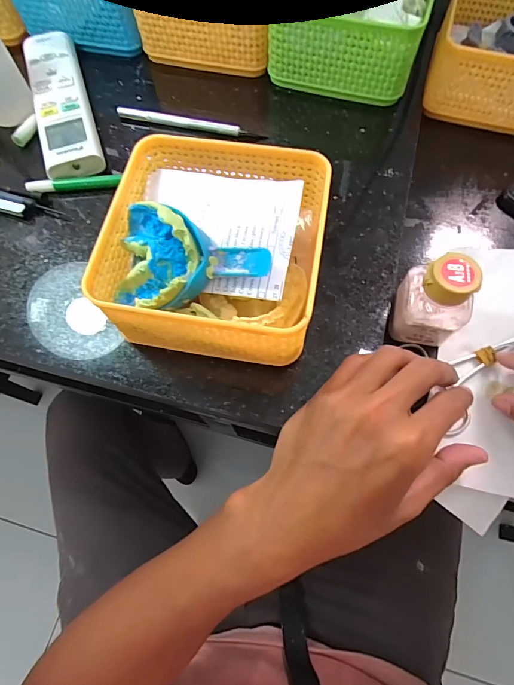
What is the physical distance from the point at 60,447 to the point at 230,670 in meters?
0.336

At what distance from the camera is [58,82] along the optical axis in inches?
13.18

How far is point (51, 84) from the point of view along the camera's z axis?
0.334 m

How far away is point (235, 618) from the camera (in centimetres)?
39.4

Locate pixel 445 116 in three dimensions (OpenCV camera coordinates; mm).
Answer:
(180, -216, 356)

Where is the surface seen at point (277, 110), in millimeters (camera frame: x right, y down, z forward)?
(19, -216, 347)

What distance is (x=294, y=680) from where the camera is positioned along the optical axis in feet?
1.068

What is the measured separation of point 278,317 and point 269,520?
4.61 inches

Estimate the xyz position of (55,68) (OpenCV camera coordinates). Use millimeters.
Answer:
(-184, -251, 341)

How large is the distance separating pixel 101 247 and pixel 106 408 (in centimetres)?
32.5

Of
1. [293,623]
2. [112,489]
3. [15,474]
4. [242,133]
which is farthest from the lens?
[15,474]

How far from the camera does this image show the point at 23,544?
1303mm

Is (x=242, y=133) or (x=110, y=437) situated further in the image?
(x=110, y=437)

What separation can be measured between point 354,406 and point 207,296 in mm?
114

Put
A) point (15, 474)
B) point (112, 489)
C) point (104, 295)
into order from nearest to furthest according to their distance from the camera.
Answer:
point (104, 295) < point (112, 489) < point (15, 474)

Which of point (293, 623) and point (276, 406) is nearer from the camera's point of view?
point (276, 406)

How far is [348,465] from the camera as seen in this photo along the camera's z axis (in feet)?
0.641

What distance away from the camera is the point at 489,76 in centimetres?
31.8

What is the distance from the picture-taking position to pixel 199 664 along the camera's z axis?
1.111 feet

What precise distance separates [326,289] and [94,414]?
0.371 meters

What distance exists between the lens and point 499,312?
0.923 ft

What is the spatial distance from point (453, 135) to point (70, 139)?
0.349 metres

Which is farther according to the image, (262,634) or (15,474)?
(15,474)
